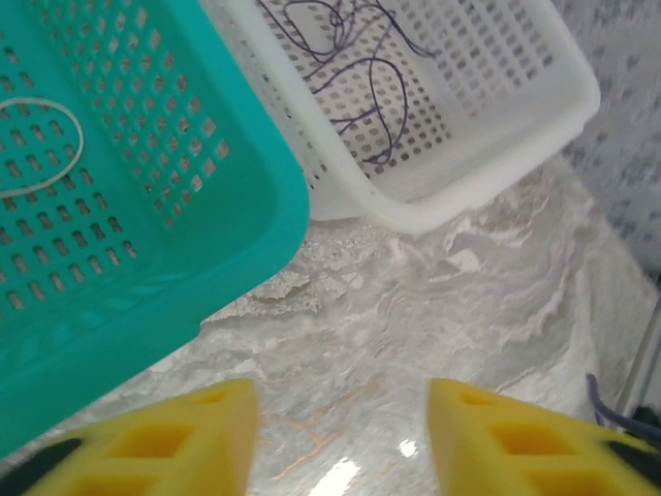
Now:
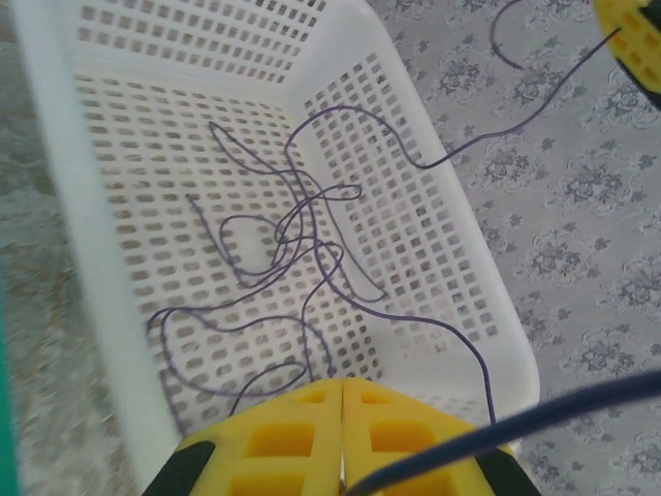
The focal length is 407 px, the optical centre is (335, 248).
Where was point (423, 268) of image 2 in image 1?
[474, 22]
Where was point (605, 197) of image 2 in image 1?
out of view
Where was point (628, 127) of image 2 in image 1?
out of view
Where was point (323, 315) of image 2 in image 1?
[389, 87]
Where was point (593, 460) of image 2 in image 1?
out of view
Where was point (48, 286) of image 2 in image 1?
hidden
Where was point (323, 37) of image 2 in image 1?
out of view
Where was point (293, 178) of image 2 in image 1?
out of view
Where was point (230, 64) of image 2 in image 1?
out of view
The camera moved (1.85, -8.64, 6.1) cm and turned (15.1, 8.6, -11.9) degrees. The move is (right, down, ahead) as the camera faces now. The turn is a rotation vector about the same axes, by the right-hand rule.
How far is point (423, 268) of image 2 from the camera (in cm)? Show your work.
Match in image 1: (474, 22)
Lens distortion: small
Corrected for the turn = (474, 22) rotated by (-15.1, -8.6, 11.9) degrees = (427, 175)
Disparity in y = 175 - 268 = -93 px
Pixels from centre = 175 - 248 = -73 px
Depth = (focal length × move down - pixels from centre × move ahead) / disparity = (407 × (-8.64) - (-73) × 6.1) / (-93) = (-3516.48 - (-445.3)) / (-93) = -3071.18 / (-93) = 33.0 cm
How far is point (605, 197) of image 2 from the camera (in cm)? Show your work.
Match in image 1: out of view, so can't triangulate
Depth by eye ≈ 39.6 cm
